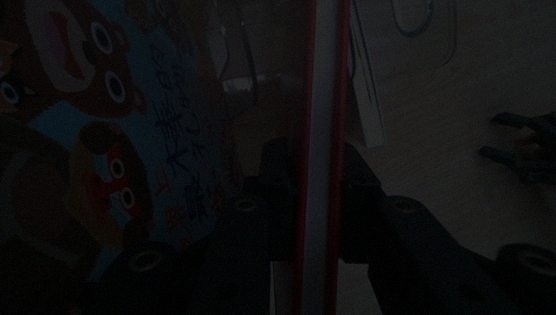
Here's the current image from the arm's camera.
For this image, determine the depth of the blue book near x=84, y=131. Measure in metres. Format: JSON {"estimate_m": 0.085}
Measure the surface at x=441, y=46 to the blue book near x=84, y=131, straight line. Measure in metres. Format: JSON {"estimate_m": 0.458}
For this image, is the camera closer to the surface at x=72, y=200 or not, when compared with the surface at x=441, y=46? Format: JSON {"estimate": true}
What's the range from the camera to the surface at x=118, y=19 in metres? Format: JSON {"estimate_m": 0.119}
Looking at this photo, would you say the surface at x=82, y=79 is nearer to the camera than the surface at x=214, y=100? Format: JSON {"estimate": true}
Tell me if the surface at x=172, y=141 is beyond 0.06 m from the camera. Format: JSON {"estimate": true}
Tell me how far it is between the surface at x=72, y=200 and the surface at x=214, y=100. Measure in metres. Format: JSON {"estimate_m": 0.189}
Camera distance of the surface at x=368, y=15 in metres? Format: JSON {"estimate_m": 0.362}
